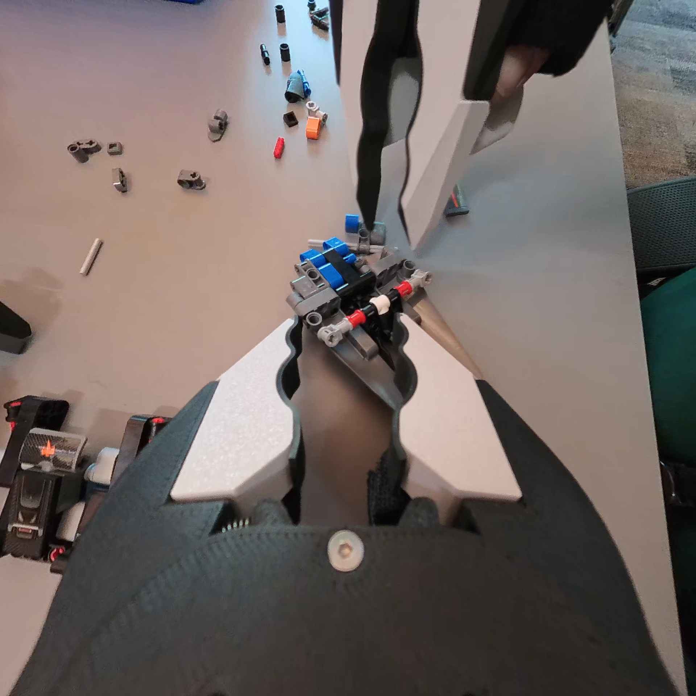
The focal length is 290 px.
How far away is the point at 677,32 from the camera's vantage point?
1.486m

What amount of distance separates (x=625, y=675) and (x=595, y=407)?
156mm

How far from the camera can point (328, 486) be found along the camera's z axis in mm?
144

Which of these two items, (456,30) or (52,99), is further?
(52,99)

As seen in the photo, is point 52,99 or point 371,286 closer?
point 371,286

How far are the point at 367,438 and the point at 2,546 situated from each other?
159mm

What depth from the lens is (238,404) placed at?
0.083 meters

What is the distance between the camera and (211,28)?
239mm

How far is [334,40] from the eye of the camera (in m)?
0.134

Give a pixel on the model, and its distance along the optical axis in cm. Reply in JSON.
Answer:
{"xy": [339, 290], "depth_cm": 15.1}

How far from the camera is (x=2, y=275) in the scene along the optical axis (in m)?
0.168

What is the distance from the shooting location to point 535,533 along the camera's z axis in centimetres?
5.5

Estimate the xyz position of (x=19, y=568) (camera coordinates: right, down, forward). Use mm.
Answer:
(-144, 97, 128)

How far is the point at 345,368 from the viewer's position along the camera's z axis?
16.1 centimetres

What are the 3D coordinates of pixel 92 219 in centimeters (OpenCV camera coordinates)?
(-15.9, -8.0, 18.2)

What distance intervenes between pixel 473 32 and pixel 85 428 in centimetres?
22.5

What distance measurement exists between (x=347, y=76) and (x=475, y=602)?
18.9cm

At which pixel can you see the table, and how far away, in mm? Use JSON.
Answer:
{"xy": [169, 233], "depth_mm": 182}

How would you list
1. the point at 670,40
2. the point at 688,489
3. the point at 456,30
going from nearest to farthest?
the point at 456,30 → the point at 688,489 → the point at 670,40
